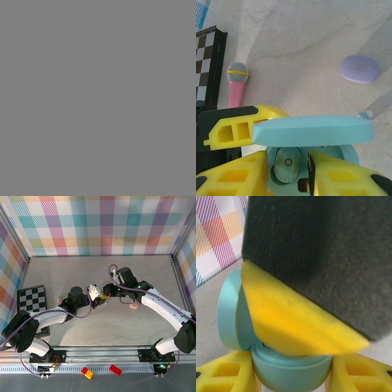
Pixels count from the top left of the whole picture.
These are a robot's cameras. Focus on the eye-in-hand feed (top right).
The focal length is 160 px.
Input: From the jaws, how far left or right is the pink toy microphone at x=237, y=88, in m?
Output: 0.120 m left
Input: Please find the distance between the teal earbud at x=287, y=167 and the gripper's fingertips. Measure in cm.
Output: approximately 0.4 cm
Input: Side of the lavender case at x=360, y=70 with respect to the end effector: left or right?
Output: right
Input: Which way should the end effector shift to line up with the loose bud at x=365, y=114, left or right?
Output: right
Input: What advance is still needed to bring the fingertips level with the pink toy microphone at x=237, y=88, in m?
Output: approximately 0.292 m
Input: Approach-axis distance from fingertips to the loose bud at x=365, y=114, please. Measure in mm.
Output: approximately 147 mm
